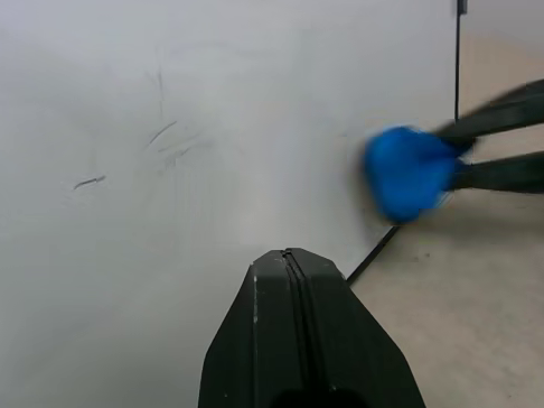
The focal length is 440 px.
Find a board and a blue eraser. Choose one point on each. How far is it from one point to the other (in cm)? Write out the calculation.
Board: pixel (109, 130), depth ≈ 9.6 cm
Blue eraser: pixel (410, 165), depth ≈ 17.6 cm
Offset across the image ≈ 9.7 cm
Depth offset = 17.6 - 9.6 = 8.0 cm
Total distance = sqrt(offset across the image^2 + depth offset^2) = sqrt(9.7^2 + 8.0^2) = 12.6 cm
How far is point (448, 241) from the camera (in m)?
0.22
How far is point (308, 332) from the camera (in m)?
0.07
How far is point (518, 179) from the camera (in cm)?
18.3
